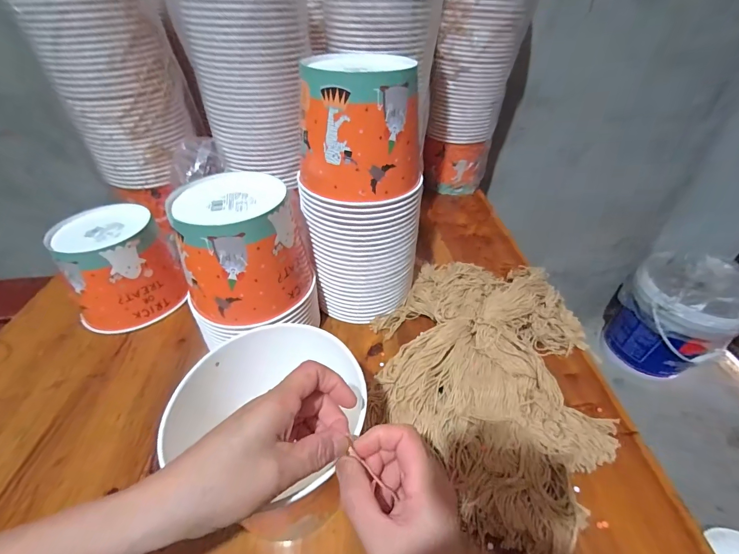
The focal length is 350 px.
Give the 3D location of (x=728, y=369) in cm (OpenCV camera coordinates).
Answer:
(132.9, 34.1, 129.4)

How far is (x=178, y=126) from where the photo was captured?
600mm

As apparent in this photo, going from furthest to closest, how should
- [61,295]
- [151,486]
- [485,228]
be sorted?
[485,228]
[61,295]
[151,486]

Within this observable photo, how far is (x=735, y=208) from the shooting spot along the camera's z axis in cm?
118.1

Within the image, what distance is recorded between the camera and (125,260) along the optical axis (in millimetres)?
484

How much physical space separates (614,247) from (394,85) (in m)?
1.253

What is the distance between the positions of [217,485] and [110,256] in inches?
16.08

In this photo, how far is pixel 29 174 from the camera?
3.387ft

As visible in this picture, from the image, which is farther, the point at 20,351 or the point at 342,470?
the point at 20,351

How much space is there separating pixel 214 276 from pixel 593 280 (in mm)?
1381

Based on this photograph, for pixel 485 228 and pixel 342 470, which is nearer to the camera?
pixel 342 470

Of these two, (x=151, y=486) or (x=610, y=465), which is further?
(x=610, y=465)

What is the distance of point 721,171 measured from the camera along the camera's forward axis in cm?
111.0

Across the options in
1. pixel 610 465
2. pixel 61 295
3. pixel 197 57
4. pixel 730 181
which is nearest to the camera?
pixel 610 465

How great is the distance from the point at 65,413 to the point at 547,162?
47.56 inches

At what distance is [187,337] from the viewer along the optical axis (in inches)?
20.67

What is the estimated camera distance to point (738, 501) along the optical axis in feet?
3.365

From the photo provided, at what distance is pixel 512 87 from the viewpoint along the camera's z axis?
0.894 metres

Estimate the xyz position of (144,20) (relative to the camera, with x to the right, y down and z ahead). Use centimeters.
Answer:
(-32.7, -37.3, 51.7)

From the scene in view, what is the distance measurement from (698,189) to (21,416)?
5.665 feet

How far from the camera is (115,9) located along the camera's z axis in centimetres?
48.0

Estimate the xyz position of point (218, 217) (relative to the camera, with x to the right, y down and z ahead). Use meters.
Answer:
(-0.166, -0.066, 0.390)

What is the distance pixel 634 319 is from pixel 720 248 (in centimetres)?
45.1
